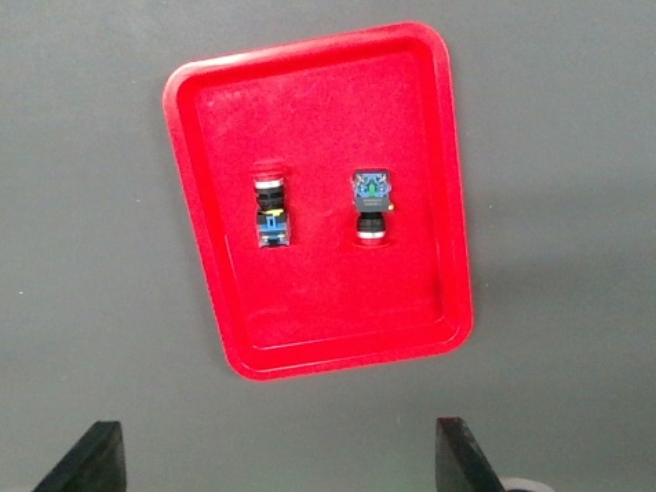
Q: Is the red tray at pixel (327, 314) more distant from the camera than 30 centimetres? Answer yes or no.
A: Yes
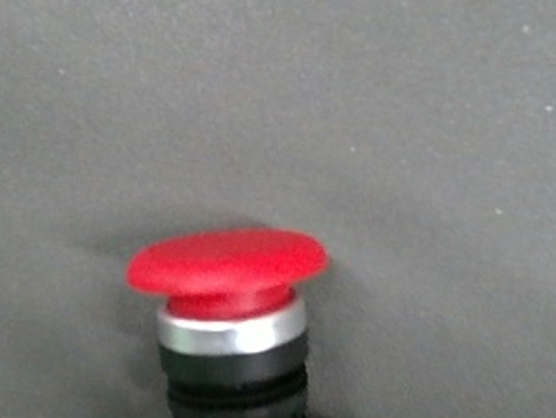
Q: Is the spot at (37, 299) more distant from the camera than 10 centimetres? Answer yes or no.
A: Yes
